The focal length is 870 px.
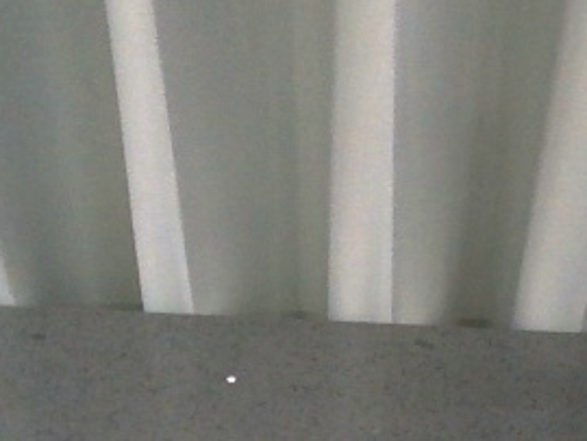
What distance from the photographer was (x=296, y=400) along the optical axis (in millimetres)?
575

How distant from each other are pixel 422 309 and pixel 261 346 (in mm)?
128

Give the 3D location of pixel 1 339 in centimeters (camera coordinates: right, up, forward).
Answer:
(-21.2, -8.8, 64.7)

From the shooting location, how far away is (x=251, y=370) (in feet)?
1.995

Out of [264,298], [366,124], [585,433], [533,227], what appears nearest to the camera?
[585,433]

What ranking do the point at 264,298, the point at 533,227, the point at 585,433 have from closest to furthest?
the point at 585,433 < the point at 533,227 < the point at 264,298

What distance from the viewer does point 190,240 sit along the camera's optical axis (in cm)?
63.7

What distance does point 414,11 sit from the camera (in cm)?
55.0

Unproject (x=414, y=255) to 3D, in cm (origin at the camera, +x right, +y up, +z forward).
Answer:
(8.9, -2.6, 63.4)

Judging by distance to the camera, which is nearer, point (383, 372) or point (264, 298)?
point (383, 372)

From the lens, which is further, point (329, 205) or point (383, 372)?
point (329, 205)

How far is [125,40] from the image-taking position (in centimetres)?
57.6

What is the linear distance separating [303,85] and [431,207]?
124 millimetres

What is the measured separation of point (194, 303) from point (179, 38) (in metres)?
0.200

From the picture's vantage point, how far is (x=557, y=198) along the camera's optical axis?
60.8 cm

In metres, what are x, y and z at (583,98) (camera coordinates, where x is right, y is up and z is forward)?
(0.191, 0.080, 0.568)

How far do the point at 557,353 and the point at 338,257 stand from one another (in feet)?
0.589

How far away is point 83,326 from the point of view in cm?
66.2

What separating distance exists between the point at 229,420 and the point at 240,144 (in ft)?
0.647

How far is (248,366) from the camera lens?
0.614 meters

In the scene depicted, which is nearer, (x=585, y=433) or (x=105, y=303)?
(x=585, y=433)

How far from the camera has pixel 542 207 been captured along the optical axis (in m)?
0.620

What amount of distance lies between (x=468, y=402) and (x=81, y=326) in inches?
11.57
